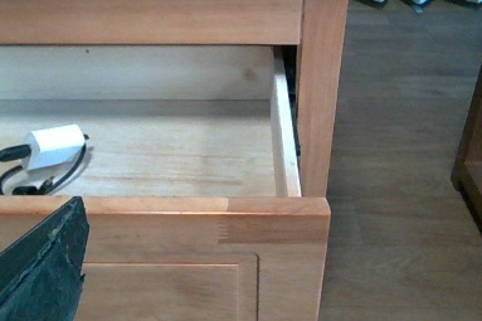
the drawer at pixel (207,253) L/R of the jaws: Left.
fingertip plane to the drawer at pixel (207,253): 13 cm.
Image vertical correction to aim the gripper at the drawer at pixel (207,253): Down.
